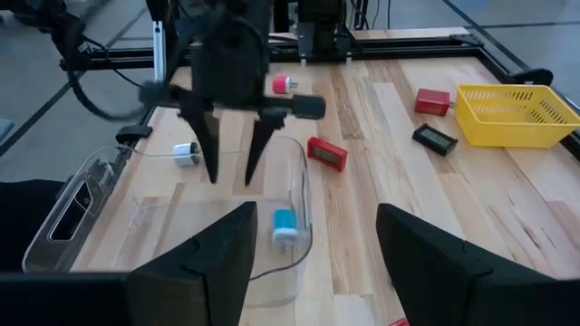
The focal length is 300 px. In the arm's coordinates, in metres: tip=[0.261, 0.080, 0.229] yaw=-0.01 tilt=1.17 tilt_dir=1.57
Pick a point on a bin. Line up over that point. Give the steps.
Bin: at (137, 222)
Where the gripper would land: below the image
Offset right in the image ≈ -0.231 m
Offset up in the image ≈ 0.172 m
Image right, in the arm's axes = (cos(yaw), sin(yaw)) = (cos(-0.01), sin(-0.01)) = (1.000, -0.010)
Image up, in the arm's axes = (-sin(yaw), cos(yaw)) = (0.010, 1.000)
Move = offset right × image right + offset up × image up = -0.231 × (1.000, -0.010) + 0.172 × (0.010, 1.000) = (-0.229, 0.174) m
New position = tip + move = (0.261, 0.080) + (-0.229, 0.174) = (0.032, 0.254) m
Length of the move = √((-0.229)² + 0.174²) = 0.288 m
Lined up to begin with (within 0.02 m)? 0.288 ≥ 0.02, so no
